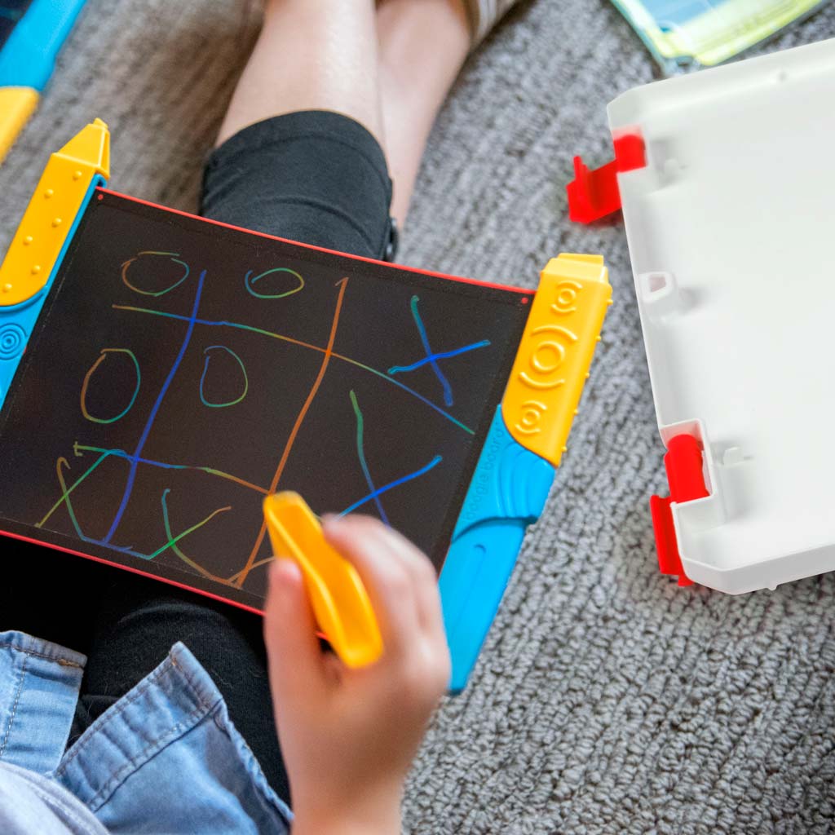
Between the blue toy part at (489,541) and the red latch at (680,492), how far is it? Measure in metres. approx. 0.118 meters
Across, is the red latch at (680,492) bigger than 0.05 meters? True or false? false
The yellow toy piece at (557,353): how wide? Measure in metres. approx. 0.031 meters
Tell me if the yellow stylus would slide into a 0.034 meters opening without touching the sides. True or false? true
What distance is the red latch at (680,492) from the camera at? Measure in metres. approx. 0.597 meters
Can you measure the yellow stylus at (325,580) to the yellow toy piece at (557,353)? Measure in metres. approx. 0.167 meters
What length does the yellow toy piece at (557,353) have? Measure in metres. approx. 0.085 meters
Between the yellow stylus and the blue toy part at (489,541), which is nearer the lens? the yellow stylus
